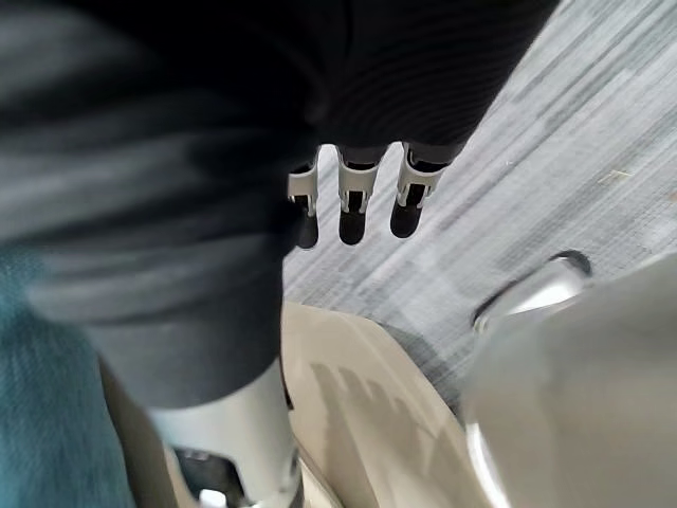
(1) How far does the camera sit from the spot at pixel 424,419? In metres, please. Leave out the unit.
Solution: 0.392
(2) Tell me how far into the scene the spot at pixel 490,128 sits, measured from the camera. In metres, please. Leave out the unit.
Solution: 0.592
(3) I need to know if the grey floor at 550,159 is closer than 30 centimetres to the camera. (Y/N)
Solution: N
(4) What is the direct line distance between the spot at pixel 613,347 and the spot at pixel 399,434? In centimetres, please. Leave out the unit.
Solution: 21.0
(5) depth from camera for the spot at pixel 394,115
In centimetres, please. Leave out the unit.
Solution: 7.6
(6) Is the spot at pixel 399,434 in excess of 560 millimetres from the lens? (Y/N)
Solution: N
